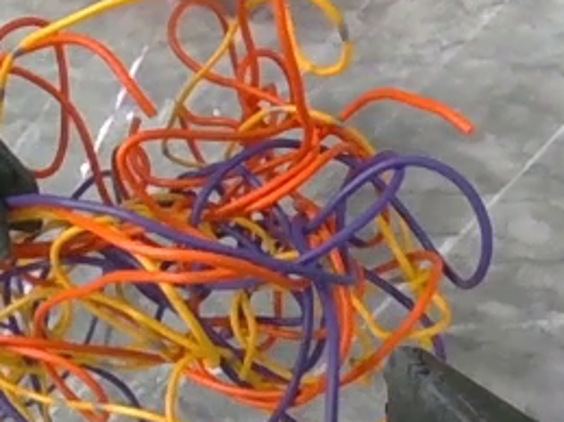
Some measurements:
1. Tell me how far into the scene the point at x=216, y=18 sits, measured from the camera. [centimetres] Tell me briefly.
The depth of the point at x=216, y=18 is 31.6cm.
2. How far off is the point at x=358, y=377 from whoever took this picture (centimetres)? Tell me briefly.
The point at x=358, y=377 lies at roughly 24.1cm from the camera.
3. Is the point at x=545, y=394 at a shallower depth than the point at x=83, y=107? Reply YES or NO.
YES
